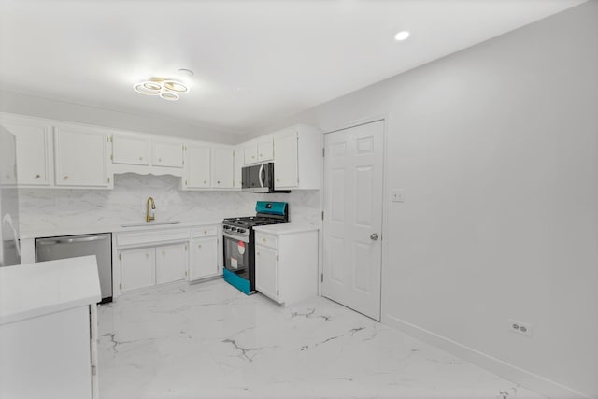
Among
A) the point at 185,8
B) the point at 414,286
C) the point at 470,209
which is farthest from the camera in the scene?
the point at 414,286

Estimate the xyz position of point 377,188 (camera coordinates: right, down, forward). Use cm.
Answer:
(83, -12, 264)

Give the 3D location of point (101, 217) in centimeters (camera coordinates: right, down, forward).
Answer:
(-275, 25, 349)

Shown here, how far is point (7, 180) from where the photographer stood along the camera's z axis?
6.45 feet

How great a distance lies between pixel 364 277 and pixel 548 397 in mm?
1525

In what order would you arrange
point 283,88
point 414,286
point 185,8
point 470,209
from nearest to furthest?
1. point 185,8
2. point 470,209
3. point 414,286
4. point 283,88

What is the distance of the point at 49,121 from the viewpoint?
2.88 meters

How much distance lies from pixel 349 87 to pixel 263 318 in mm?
2699

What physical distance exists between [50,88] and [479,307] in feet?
15.6

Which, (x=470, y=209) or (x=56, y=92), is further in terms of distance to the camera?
(x=56, y=92)

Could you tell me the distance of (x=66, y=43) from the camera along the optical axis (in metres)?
1.98

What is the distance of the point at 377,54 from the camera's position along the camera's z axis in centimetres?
213

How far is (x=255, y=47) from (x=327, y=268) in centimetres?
255

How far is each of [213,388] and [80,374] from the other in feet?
2.98

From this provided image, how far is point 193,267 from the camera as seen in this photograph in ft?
12.2

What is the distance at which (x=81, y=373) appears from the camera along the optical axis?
1.10 m

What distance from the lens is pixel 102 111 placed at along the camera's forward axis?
3.45m

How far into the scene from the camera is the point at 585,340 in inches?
60.8

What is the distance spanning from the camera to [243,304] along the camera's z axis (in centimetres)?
307

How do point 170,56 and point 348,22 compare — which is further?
point 170,56

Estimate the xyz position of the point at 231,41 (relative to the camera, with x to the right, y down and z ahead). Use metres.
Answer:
(-0.53, -1.23, 1.95)

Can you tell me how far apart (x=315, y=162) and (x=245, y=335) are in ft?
6.86

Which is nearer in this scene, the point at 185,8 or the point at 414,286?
the point at 185,8
